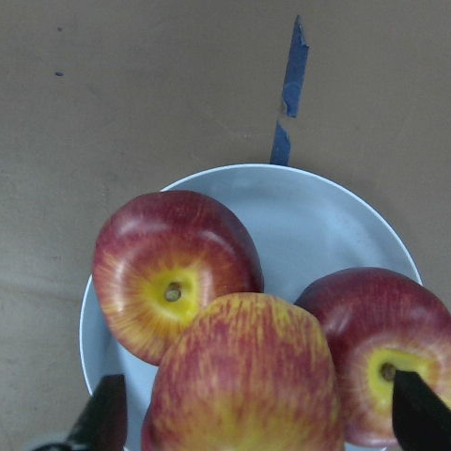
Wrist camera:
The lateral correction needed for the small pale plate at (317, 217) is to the right.
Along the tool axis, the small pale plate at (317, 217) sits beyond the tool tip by 77 mm.
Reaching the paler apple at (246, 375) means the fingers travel 6 mm left, 21 mm up and 39 mm back.
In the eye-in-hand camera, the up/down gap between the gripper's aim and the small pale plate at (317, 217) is 55 mm up.
